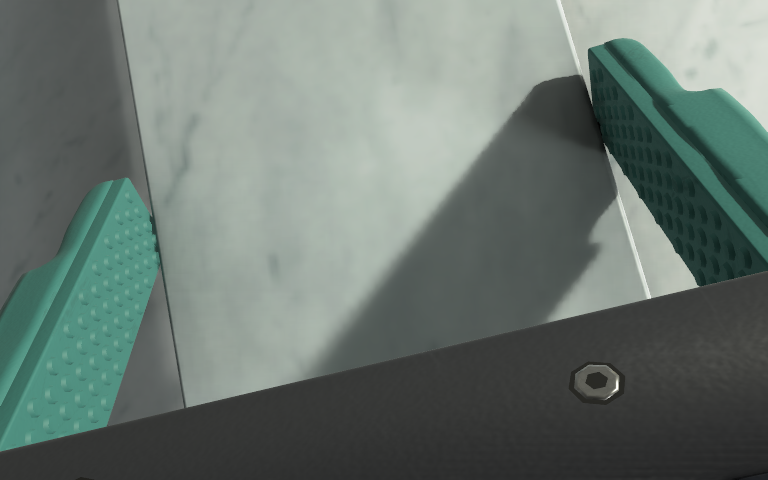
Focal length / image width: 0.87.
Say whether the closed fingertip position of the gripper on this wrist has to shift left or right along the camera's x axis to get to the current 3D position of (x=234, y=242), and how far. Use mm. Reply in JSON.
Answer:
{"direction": "left", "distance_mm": 28}

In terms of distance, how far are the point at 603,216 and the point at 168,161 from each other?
9.8 cm

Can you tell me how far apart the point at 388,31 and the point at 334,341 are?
0.071 m

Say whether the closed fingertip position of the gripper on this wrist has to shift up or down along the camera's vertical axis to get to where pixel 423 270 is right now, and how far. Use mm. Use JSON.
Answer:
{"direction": "down", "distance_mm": 26}

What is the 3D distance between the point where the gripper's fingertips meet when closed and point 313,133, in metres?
0.012

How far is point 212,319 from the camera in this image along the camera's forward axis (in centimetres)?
14.9

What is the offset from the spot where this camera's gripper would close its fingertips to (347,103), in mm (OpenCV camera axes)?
(-3, -11, 1)

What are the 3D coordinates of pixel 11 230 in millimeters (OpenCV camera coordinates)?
(-143, -4, 259)

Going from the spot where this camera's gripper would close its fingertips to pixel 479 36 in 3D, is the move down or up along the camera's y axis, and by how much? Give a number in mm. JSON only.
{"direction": "up", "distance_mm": 26}

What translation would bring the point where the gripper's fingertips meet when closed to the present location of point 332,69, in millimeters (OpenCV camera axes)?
(-7, -19, 3)

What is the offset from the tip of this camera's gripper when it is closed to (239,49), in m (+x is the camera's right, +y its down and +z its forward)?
(-0.029, -0.025, 0.007)

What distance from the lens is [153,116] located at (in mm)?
159

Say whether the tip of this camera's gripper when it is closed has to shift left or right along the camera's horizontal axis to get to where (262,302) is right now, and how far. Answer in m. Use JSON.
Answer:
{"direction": "left", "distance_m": 0.022}

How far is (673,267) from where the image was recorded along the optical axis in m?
0.172

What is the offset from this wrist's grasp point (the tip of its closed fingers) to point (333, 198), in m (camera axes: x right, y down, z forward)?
(-0.006, 0.010, -0.002)

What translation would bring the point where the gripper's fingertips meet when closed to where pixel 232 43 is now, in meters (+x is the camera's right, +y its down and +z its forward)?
(-0.031, -0.027, 0.008)

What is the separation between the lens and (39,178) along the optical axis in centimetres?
26.1

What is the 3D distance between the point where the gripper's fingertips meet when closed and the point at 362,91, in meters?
0.014

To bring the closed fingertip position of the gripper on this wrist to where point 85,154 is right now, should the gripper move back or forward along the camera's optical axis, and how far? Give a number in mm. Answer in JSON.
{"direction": "forward", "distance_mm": 108}
